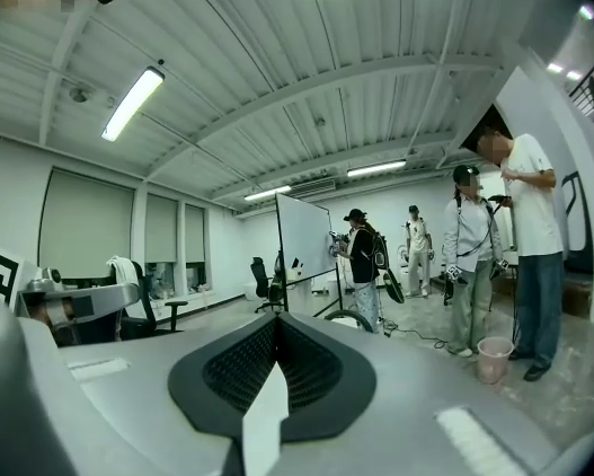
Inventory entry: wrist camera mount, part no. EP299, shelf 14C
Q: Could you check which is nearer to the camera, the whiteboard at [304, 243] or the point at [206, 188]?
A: Should be the whiteboard at [304, 243].
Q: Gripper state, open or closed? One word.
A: Closed
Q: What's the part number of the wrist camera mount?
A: The part number is EP299.
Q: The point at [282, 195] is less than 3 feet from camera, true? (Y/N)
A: N.
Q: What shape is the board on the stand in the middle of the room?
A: It's a flat rectangle.
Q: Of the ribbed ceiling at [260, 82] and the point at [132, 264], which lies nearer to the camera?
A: That would be the point at [132, 264].
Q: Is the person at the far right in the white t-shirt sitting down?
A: No, that person is standing.
